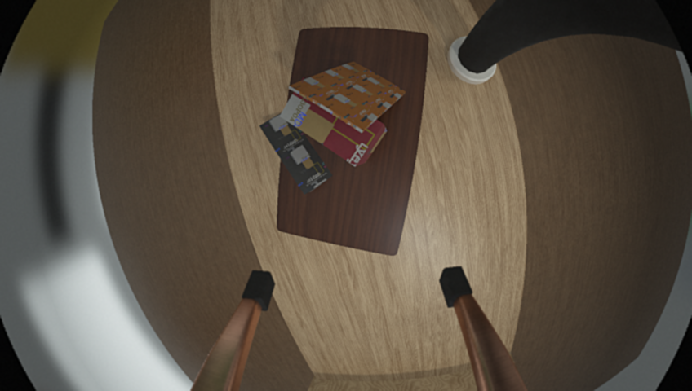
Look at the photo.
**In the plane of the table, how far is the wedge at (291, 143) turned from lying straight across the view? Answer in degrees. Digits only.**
54

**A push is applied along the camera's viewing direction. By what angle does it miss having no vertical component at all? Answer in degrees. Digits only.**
73

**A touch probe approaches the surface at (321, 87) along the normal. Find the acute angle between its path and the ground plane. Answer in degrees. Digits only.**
35

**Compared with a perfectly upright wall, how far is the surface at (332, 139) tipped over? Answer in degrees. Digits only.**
90

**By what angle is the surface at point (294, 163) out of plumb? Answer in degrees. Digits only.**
59

